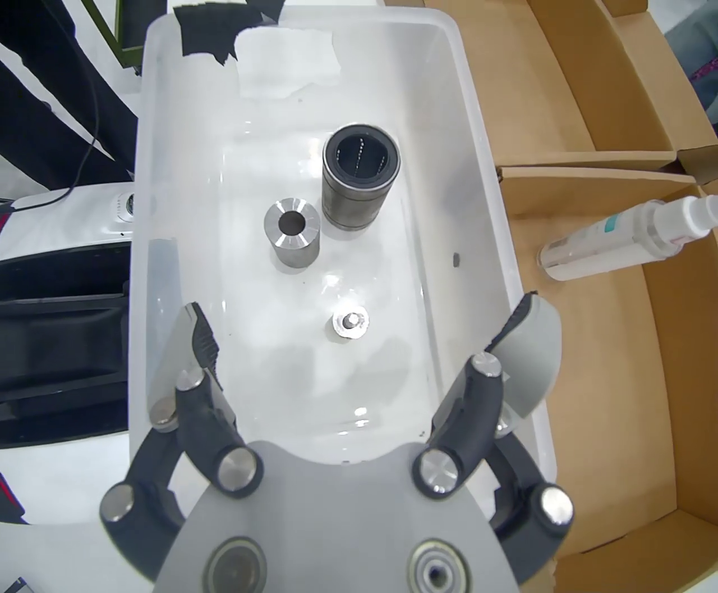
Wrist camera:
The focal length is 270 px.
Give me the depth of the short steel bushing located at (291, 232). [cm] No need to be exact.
19cm

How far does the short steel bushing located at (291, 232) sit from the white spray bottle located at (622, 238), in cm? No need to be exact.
23cm

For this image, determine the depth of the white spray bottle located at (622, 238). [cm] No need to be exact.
17cm

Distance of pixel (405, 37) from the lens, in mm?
176mm

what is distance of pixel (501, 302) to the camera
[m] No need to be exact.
0.14m

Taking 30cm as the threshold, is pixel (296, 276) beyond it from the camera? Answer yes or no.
no

